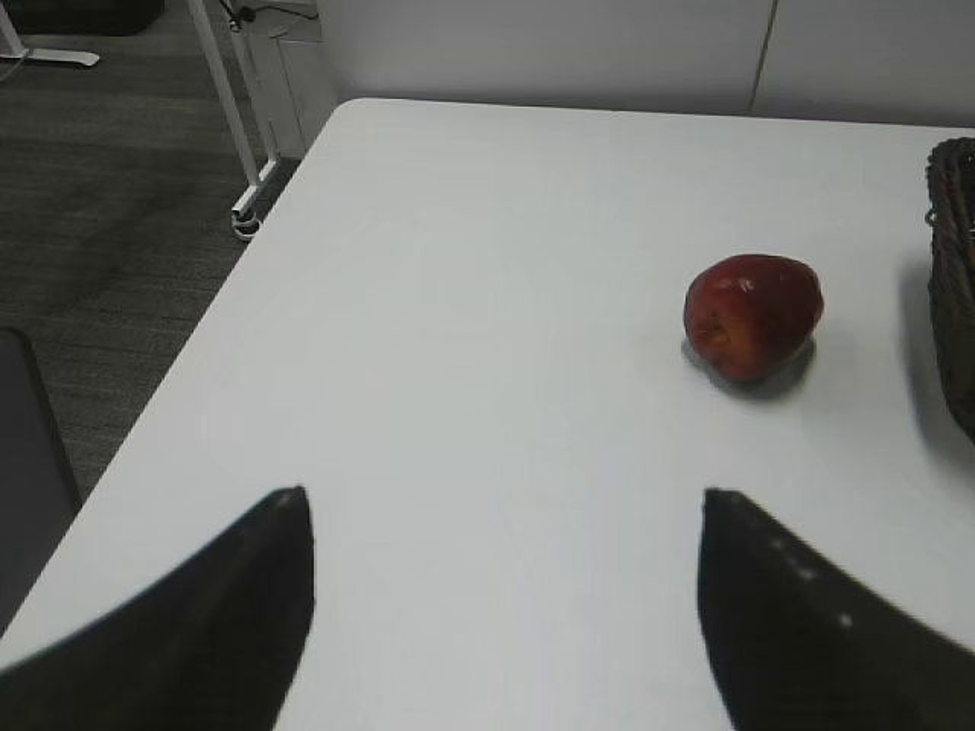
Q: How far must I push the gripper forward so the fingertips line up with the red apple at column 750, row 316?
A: about 30.4 cm
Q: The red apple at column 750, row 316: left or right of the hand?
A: right
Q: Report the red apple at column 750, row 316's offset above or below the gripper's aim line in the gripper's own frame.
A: 6.1 cm down
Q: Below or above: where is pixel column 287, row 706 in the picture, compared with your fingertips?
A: below
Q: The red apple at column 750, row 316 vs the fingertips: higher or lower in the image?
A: higher
